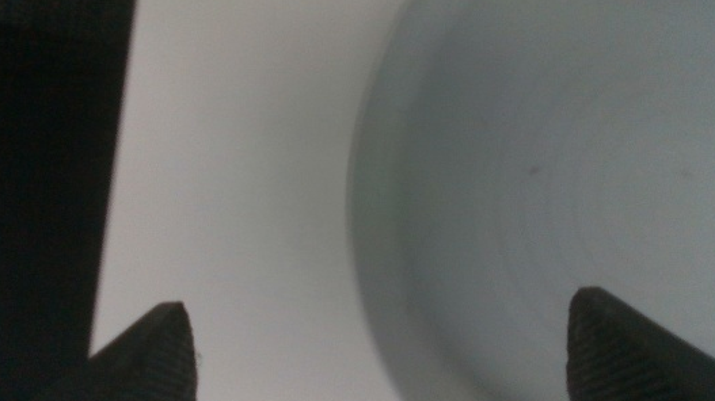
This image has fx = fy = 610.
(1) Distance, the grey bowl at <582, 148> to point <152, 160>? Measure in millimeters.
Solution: about 121 mm
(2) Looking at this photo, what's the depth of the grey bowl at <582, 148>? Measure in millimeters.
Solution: about 174 mm
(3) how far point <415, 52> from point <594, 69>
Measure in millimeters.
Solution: about 50 mm
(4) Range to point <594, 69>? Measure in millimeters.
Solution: about 171 mm
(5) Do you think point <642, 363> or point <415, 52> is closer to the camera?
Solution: point <642, 363>
